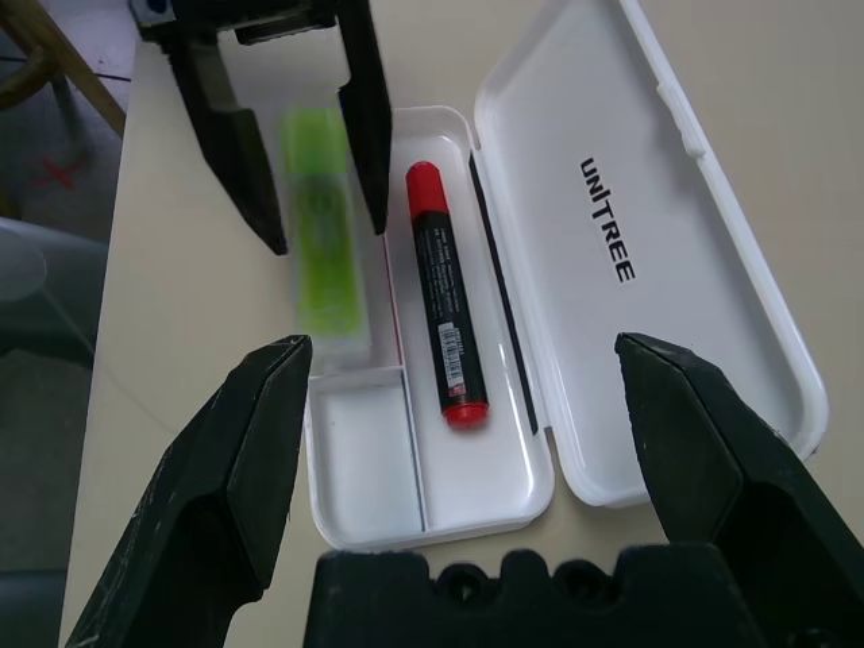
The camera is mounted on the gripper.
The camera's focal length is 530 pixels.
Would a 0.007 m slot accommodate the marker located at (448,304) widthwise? No
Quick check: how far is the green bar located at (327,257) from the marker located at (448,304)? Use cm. 5.1 cm
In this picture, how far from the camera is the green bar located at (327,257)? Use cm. 20.0 cm
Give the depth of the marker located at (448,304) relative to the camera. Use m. 0.213 m
